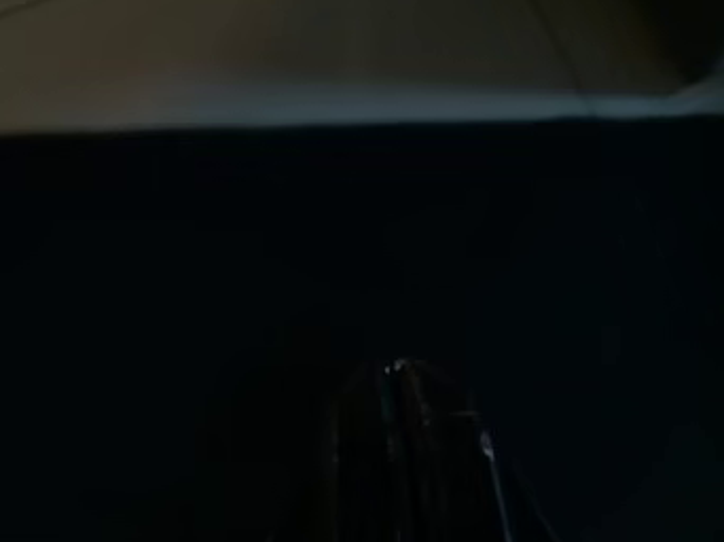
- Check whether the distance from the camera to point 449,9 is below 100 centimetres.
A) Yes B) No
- A
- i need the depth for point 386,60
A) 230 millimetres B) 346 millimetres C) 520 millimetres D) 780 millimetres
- D
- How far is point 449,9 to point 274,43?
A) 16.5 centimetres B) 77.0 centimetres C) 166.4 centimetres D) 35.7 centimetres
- A
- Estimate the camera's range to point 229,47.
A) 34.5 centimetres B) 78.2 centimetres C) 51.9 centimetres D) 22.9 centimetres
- B
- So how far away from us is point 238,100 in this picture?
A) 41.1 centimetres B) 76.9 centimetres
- B
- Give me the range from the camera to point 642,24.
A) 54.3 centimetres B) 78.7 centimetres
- B
